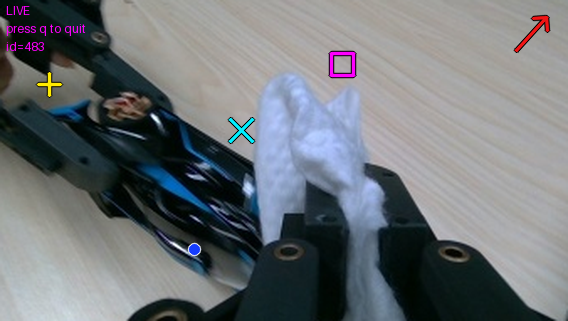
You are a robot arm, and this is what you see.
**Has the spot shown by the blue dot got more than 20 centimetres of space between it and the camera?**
No

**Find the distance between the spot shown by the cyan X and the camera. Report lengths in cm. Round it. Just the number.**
23

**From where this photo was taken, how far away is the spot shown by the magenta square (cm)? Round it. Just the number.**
27

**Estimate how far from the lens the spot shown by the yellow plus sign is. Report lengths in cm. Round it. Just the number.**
26

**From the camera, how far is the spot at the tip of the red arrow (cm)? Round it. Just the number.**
32

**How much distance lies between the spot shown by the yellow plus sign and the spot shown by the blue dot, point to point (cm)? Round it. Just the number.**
19

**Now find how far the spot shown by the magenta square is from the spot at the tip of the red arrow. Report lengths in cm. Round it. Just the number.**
21

